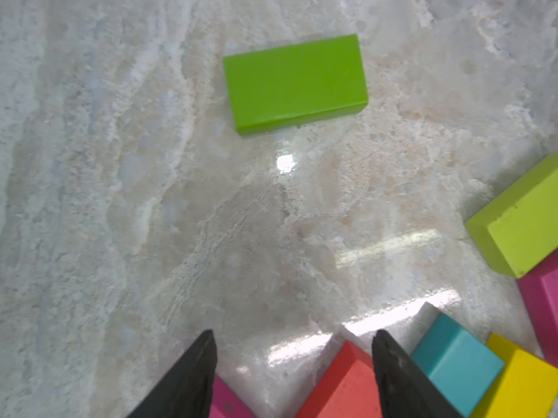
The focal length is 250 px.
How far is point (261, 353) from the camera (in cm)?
12.6
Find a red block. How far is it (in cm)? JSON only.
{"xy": [343, 384], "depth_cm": 11.5}
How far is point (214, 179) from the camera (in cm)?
12.2
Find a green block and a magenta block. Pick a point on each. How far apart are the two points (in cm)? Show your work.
Green block: pixel (294, 83), depth ≈ 10.8 cm
Magenta block: pixel (227, 400), depth ≈ 11.8 cm
Difference across the image ≈ 13.9 cm
Depth difference = 11.8 − 10.8 = 1.0 cm
Distance = √(difference across the image² + depth difference²) = √(13.9² + 1.0²) = 13.9 cm
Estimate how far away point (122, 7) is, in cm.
11.6
